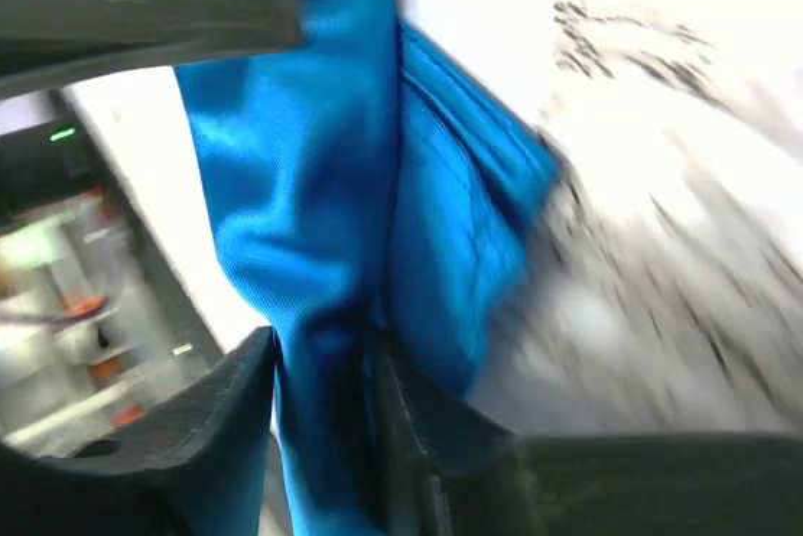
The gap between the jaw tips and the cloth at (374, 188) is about 5cm.
